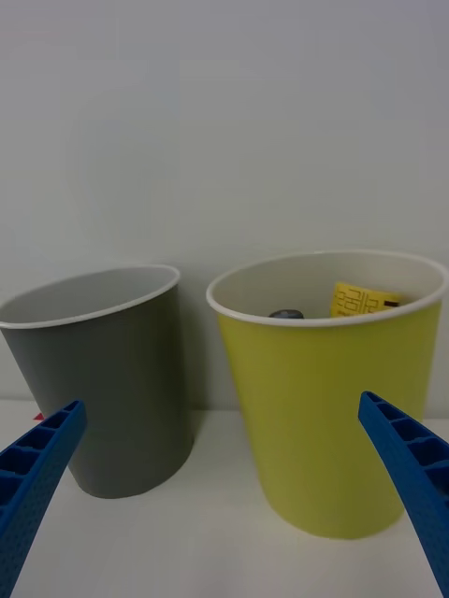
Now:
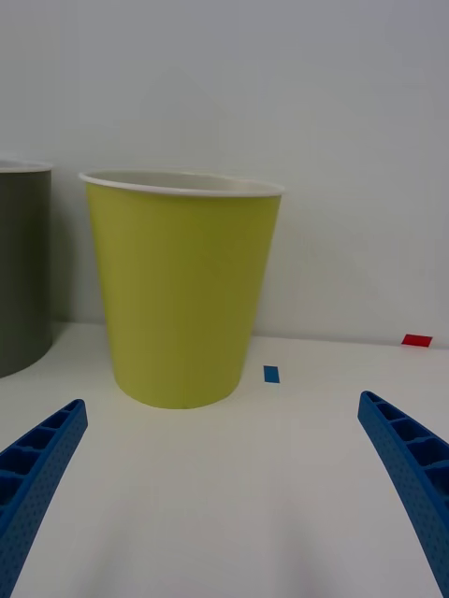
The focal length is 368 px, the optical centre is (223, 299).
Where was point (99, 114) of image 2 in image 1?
[216, 211]
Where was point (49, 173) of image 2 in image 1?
[175, 287]
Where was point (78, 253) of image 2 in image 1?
[209, 345]
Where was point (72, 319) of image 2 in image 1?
[210, 406]
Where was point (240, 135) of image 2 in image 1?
[372, 202]
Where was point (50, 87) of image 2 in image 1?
[169, 196]
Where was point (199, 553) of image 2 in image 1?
out of view
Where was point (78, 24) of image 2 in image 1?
[188, 134]
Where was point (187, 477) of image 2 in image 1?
out of view
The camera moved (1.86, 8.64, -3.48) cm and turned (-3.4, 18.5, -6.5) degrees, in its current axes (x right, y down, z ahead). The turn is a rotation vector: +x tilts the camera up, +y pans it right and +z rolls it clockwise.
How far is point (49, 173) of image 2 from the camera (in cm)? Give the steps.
In image 1: (175, 287)
Lens distortion: small
Without the rotation = (175, 287) rotated by (3.4, -18.5, 6.5) degrees = (47, 249)
Parallax in y = 249 − 173 = 76 px
Pixels from centre = 249 − 299 = -50 px
Depth = (focal length × move down − pixels from centre × move ahead) ÷ parallax = (368 × 8.64 − (-50) × (-3.48)) ÷ 76 = (3179.52 − 174) ÷ 76 = 3005.52 ÷ 76 = 39.5 cm
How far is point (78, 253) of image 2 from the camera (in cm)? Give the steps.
In image 1: (209, 345)
Lens distortion: small
Without the rotation = (209, 345) rotated by (3.4, -18.5, 6.5) degrees = (80, 316)
Parallax in y = 316 − 253 = 63 px
Pixels from centre = 316 − 299 = 17 px
Depth = (focal length × move down − pixels from centre × move ahead) ÷ parallax = (368 × 8.64 − 17 × (-3.48)) ÷ 63 = (3179.52 − (-59.16)) ÷ 63 = 3238.68 ÷ 63 = 51.4 cm
